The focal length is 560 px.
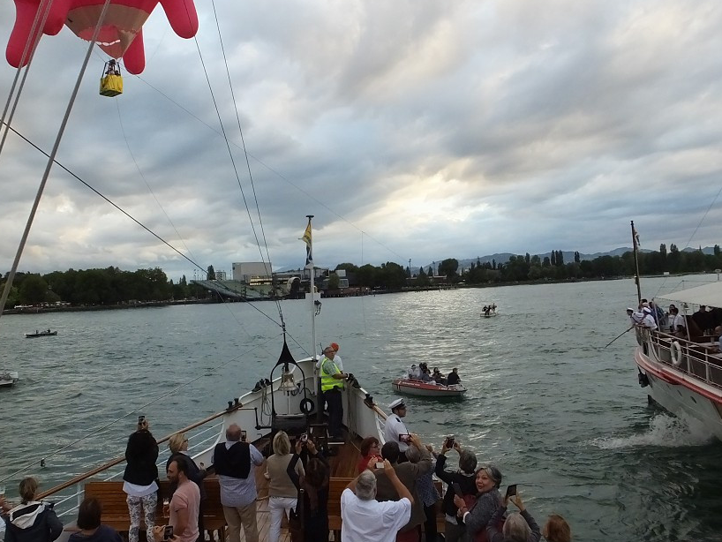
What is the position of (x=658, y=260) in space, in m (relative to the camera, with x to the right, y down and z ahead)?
(41.55, -1.41, 80.08)

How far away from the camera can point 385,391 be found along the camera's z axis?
2759 centimetres

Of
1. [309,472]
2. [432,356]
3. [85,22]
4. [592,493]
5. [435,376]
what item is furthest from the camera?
[432,356]

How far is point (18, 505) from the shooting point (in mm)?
4418

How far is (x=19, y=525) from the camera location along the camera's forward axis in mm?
4236

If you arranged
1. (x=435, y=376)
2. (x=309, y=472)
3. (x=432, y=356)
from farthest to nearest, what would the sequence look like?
(x=432, y=356) → (x=435, y=376) → (x=309, y=472)

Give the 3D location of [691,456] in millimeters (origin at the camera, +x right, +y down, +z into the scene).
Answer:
(7719, 4348, 13523)

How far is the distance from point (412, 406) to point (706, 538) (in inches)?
587

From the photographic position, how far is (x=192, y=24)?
7401 millimetres

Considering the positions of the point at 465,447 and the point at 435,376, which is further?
the point at 435,376

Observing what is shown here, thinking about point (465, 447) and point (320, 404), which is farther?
point (465, 447)

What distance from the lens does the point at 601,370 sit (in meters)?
29.0

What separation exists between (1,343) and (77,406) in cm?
5657

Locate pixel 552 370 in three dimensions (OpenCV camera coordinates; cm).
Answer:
(1012, 526, 3020)

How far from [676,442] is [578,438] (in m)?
2.67

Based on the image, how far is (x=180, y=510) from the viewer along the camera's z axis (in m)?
4.92

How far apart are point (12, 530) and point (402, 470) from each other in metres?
3.17

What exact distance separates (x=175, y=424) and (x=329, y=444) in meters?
15.8

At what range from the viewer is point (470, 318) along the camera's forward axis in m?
74.7

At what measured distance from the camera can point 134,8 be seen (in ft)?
21.8

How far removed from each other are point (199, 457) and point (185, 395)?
75.7ft

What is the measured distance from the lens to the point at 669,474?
12707 millimetres

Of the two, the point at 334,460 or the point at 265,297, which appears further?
the point at 265,297
